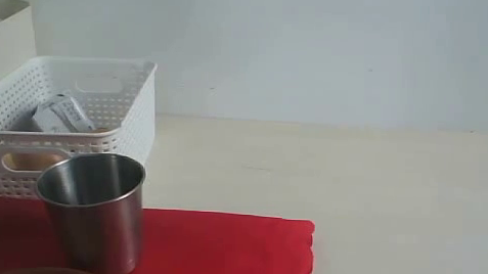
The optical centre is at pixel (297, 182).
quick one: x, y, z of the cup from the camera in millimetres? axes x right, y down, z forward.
(-170, 9, 418)

